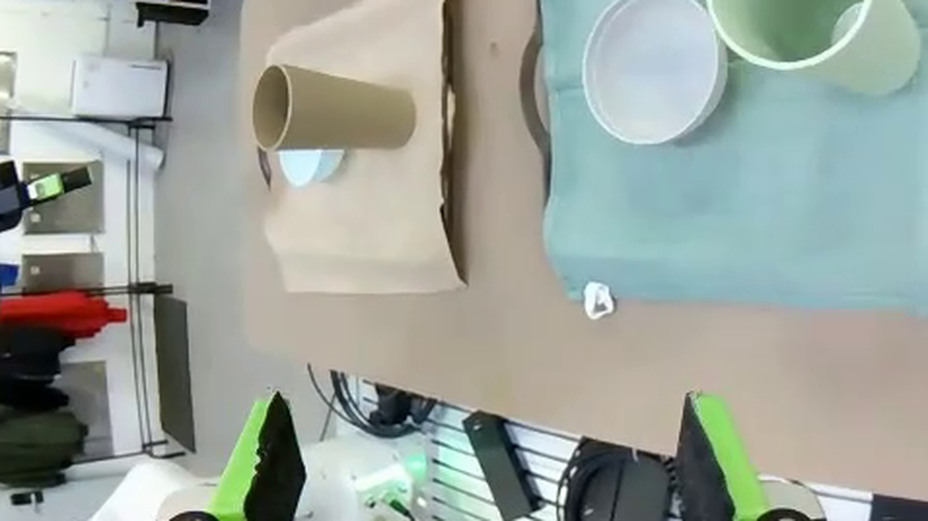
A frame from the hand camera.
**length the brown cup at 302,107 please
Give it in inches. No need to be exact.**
7 in

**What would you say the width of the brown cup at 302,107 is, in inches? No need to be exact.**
3 in

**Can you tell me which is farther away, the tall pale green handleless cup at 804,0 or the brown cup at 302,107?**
the brown cup

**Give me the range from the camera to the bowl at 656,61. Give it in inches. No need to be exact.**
20 in

